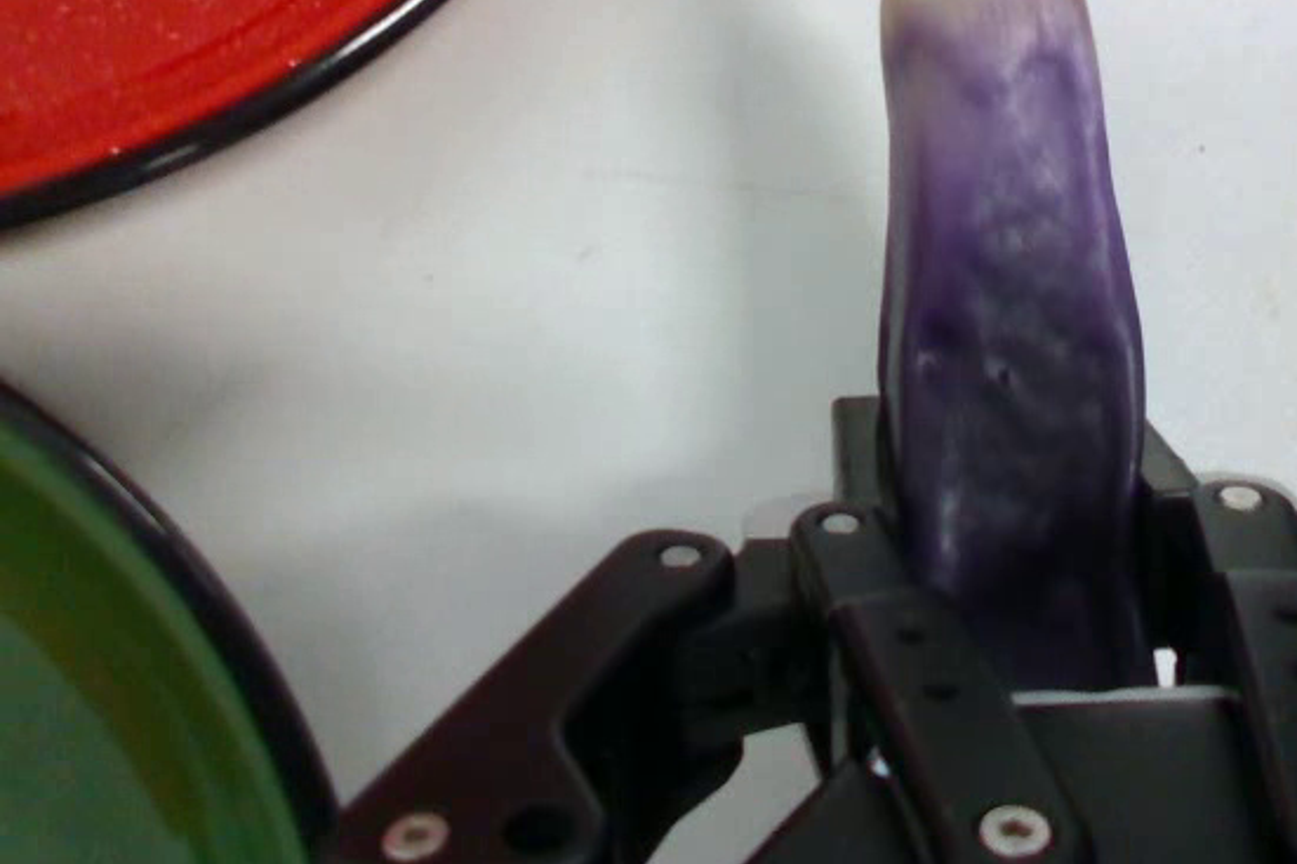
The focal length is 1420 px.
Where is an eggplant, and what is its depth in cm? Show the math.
Pixel: (1006, 333)
Edge pixels: (888, 231), (1118, 223)
Size in the image = √((1118 - 888)² + (231 - 223)²) = 230 px
Actual size ≈ 2.6 cm
Distance = focal length × actual size / size in the image = 1420 × 2.6 / 230 = 16.1 cm
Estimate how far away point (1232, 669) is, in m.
0.116
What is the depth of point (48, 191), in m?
0.195
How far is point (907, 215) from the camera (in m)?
0.163
